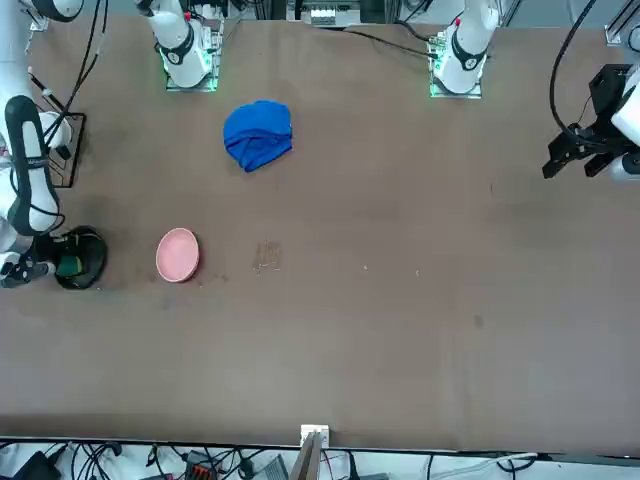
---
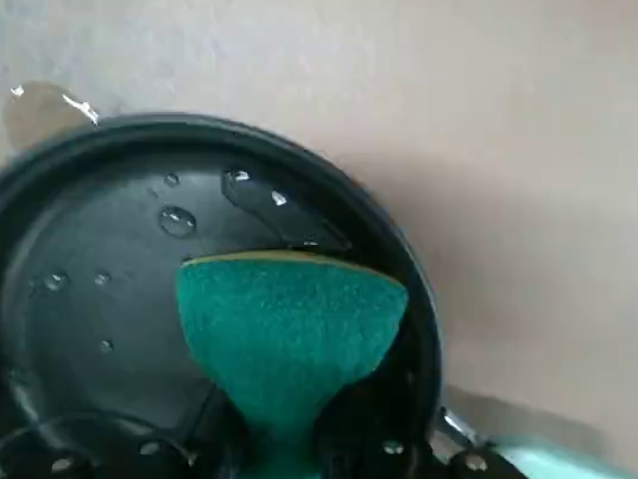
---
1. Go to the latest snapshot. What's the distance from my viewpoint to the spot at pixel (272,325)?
Roughly 0.122m.
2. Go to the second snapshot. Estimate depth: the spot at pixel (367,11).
Roughly 0.145m.
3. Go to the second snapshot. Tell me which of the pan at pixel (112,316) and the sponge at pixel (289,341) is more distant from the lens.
I'd go with the pan.
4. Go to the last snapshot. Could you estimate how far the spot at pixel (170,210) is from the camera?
Around 0.157m.
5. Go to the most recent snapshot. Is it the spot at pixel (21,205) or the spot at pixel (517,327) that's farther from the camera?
The spot at pixel (517,327) is farther.
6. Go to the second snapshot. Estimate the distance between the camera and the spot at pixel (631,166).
0.155m from the camera.
